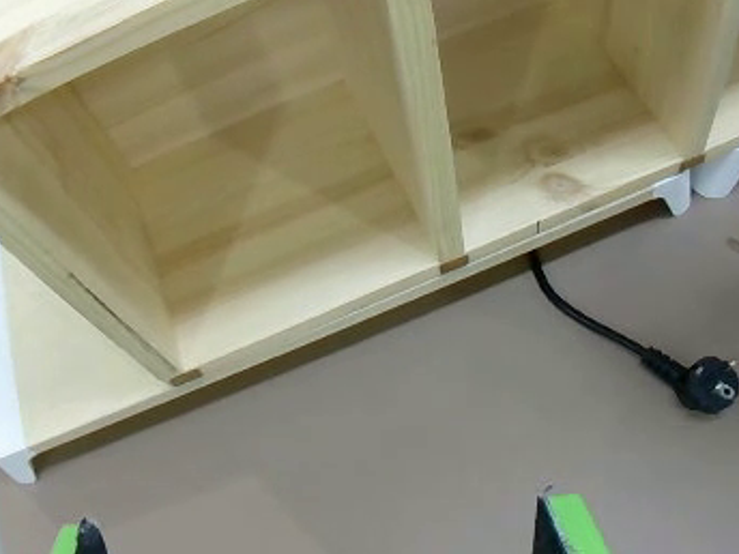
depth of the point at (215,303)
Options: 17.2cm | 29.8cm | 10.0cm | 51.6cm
51.6cm
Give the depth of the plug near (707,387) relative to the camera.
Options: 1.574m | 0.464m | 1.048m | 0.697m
0.464m
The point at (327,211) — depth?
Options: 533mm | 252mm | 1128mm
533mm
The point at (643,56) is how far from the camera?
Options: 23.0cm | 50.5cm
50.5cm
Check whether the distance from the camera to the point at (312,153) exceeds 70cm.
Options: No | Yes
No
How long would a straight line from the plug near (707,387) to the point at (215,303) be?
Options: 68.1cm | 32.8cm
32.8cm
